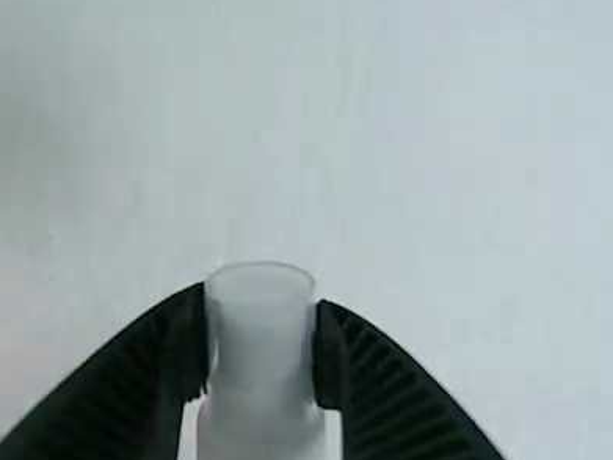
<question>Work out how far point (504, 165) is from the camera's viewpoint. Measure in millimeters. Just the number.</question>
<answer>274</answer>
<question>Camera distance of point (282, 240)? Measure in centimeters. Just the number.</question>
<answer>25.8</answer>
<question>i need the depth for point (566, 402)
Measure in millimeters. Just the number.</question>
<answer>273</answer>
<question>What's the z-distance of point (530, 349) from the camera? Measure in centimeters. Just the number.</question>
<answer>27.2</answer>
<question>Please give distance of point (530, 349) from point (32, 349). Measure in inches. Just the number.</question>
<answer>7.2</answer>
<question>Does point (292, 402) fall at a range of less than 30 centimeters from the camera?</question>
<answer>Yes.</answer>
